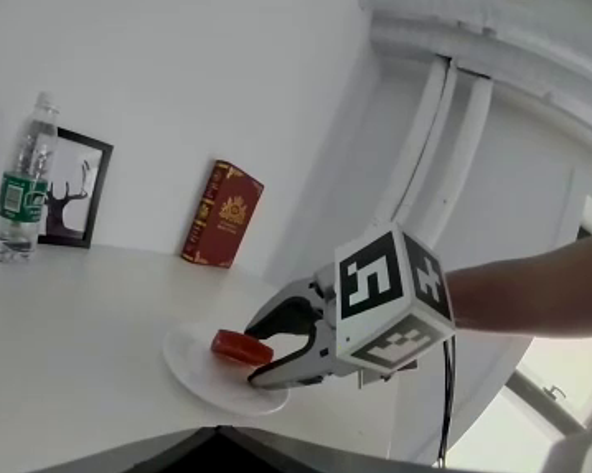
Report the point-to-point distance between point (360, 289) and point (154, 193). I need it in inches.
around 19.5 inches
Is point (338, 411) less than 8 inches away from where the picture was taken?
no
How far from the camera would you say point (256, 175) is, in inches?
around 30.8 inches
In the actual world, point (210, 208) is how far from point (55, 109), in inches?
around 16.3 inches
